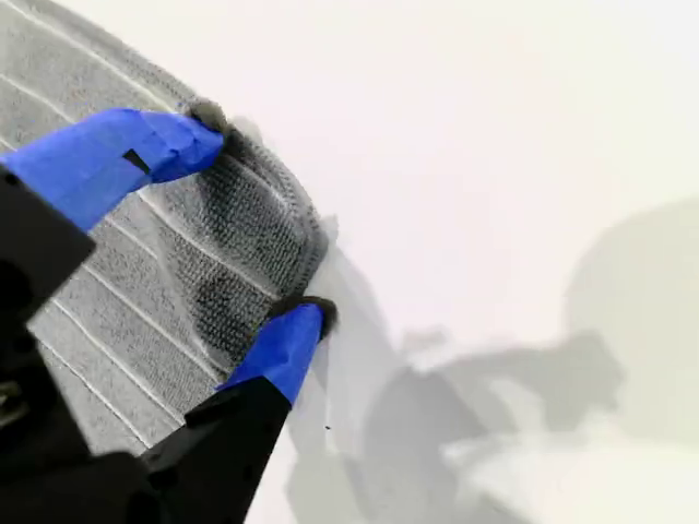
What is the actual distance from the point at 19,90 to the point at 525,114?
183 mm

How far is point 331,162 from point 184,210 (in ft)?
0.187

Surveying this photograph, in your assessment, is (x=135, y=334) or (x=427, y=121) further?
(x=135, y=334)

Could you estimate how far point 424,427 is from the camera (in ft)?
0.467

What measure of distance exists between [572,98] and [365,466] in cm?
11.7

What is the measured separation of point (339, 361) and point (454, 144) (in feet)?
0.238

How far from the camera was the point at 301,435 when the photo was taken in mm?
163

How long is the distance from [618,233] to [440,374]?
59 mm

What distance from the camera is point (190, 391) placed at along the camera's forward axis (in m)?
0.177

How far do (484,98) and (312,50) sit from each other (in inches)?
2.03

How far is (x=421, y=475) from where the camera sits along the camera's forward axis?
0.145 meters

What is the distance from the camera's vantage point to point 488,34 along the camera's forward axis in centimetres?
11.3

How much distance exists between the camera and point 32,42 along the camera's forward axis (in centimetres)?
18.2

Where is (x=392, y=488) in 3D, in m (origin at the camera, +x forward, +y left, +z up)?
(0.149, -0.012, -0.069)

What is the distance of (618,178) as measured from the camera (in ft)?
0.346

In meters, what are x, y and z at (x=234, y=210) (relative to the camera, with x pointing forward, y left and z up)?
(0.157, 0.038, 0.016)

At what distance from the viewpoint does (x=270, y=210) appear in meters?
0.152

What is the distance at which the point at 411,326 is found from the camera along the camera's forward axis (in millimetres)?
138

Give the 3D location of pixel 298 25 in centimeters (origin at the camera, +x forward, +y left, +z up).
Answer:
(13.8, 1.5, 6.6)

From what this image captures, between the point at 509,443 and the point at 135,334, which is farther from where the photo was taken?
the point at 135,334

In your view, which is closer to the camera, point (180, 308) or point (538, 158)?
point (538, 158)
